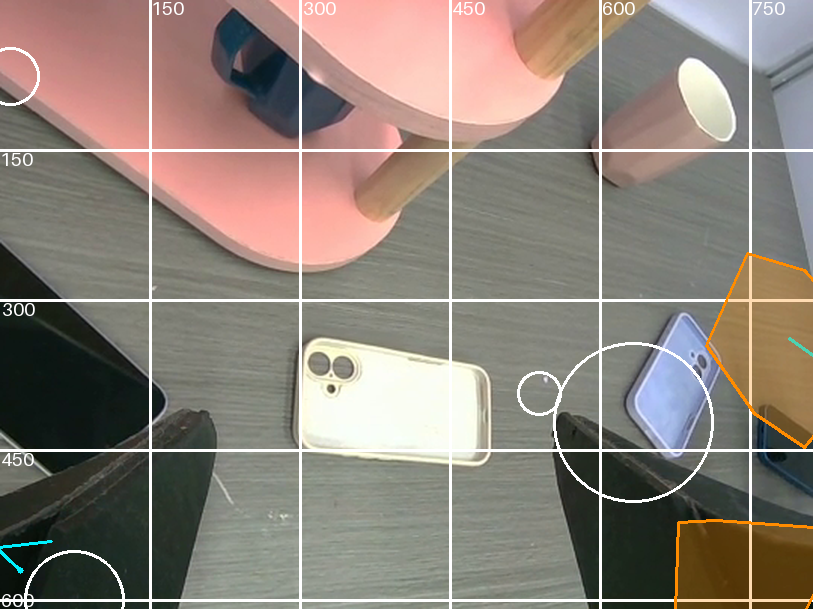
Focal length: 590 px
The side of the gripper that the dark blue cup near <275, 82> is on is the left.
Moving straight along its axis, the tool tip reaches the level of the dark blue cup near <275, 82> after 9.9 in.
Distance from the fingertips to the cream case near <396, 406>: 10.5 in.
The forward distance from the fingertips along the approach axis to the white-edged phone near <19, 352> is 4.6 in.
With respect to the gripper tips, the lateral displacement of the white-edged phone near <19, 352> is 7.6 in left.
